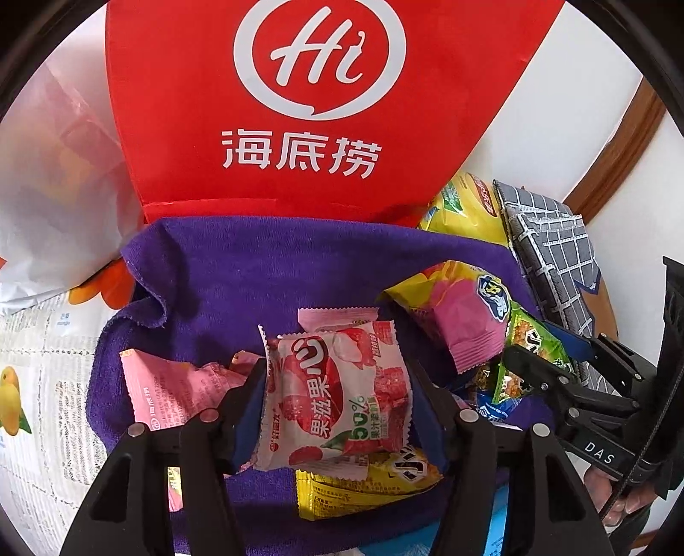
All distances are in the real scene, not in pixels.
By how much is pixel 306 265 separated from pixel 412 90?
0.467ft

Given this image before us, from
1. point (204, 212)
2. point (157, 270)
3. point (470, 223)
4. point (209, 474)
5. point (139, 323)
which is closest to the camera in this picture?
point (209, 474)

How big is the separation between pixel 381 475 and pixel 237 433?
71mm

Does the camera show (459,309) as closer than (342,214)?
Yes

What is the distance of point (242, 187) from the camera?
6.00 inches

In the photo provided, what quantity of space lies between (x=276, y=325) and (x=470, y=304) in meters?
0.126

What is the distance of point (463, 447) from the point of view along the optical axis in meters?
0.062

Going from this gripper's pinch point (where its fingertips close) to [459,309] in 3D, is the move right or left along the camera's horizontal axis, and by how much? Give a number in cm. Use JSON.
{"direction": "right", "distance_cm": 7.4}

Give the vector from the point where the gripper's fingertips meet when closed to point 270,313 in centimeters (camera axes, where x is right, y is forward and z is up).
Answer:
(-4.5, 4.6, 2.3)

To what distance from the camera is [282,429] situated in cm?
9.5

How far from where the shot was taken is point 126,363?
92 mm

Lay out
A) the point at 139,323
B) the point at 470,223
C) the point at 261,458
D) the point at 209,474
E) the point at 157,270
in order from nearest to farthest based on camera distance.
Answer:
the point at 209,474
the point at 261,458
the point at 139,323
the point at 157,270
the point at 470,223

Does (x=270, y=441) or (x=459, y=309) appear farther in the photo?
(x=459, y=309)

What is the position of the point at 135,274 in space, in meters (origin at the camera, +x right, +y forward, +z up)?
(-0.124, 0.128, 0.014)

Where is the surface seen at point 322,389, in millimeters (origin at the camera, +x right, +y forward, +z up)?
(-6, 102, -37)

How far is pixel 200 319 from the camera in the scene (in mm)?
162

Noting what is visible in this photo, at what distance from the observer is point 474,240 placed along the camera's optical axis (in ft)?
0.748

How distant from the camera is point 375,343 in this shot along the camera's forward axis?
11.6cm

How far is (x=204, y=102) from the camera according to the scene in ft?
0.311

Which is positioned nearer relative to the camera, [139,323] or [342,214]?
[139,323]

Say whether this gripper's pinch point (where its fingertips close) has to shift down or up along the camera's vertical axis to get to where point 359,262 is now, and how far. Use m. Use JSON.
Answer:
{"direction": "up", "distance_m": 0.062}

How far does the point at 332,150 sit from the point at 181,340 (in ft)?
0.504

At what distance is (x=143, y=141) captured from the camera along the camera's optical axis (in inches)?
3.98

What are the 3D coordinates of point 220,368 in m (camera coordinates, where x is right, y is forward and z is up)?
(-0.057, 0.116, -0.035)

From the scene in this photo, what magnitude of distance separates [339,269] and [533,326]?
157 mm

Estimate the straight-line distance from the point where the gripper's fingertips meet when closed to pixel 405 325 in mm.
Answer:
85

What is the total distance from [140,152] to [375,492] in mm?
222
